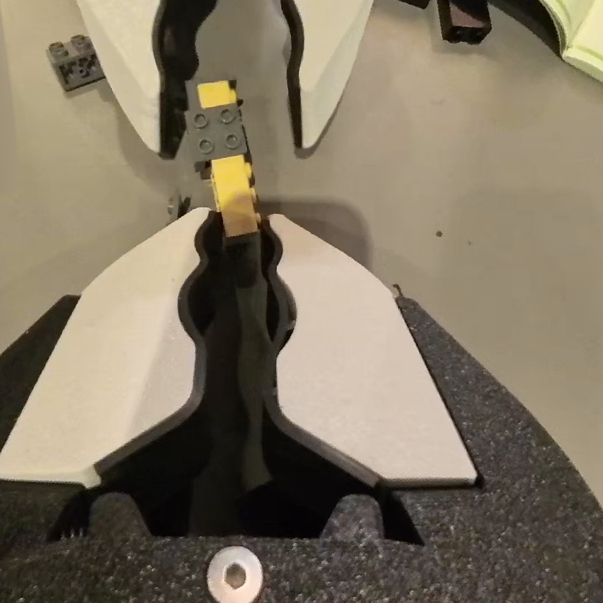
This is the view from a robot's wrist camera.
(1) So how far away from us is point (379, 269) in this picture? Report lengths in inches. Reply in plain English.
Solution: The camera is 6 inches from point (379, 269).
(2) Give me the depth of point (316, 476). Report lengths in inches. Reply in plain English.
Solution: Maybe 3 inches.
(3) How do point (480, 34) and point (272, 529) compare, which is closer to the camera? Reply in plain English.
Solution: point (272, 529)
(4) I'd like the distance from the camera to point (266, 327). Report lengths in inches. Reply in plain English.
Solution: Its depth is about 6 inches.
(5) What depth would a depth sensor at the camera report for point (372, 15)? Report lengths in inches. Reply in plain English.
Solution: 7 inches or so.
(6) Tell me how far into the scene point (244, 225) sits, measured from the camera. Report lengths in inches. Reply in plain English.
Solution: It's about 5 inches away.
